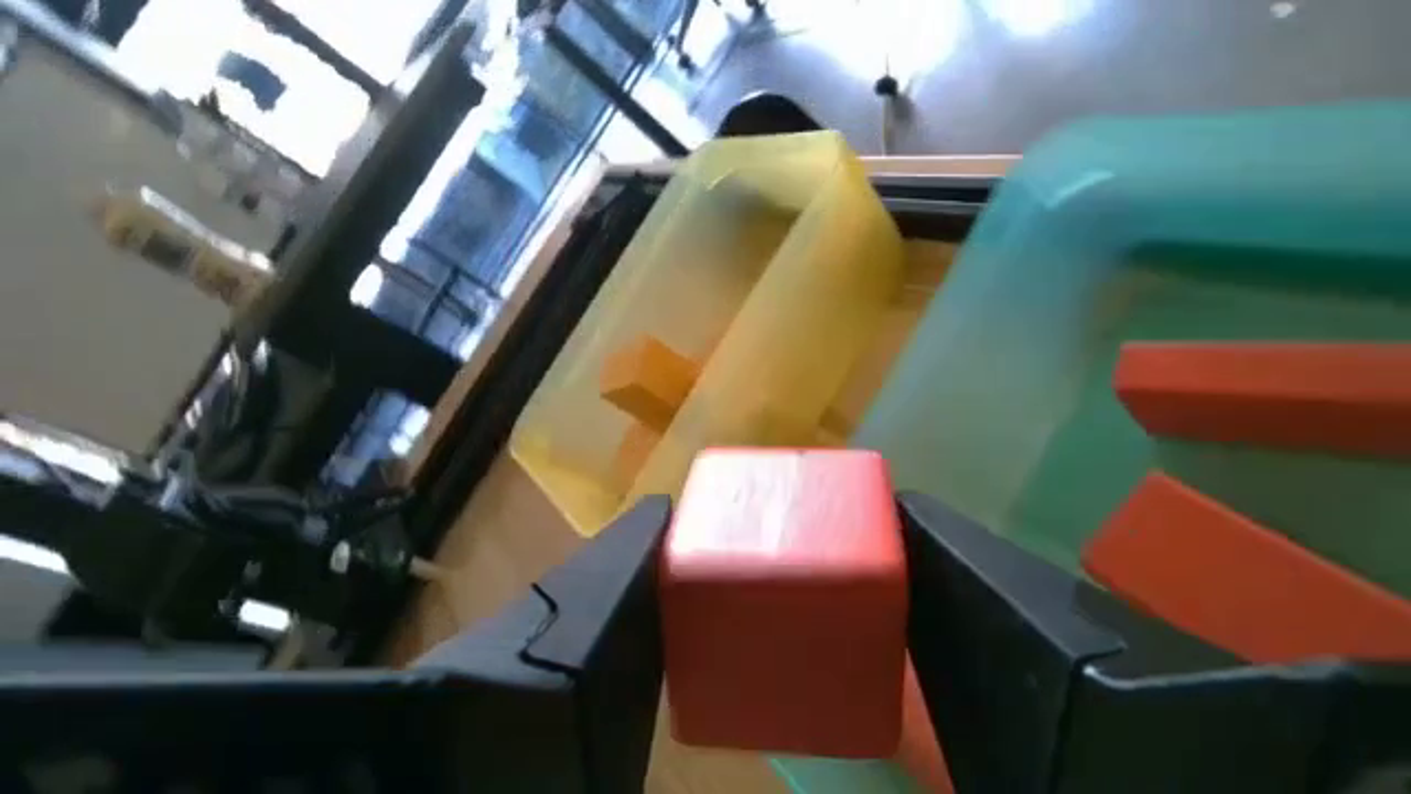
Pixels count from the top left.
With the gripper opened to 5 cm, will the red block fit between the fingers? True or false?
True.
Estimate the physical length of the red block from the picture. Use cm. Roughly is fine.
4 cm.
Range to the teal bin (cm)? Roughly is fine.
22 cm.
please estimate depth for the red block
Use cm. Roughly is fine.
8 cm.
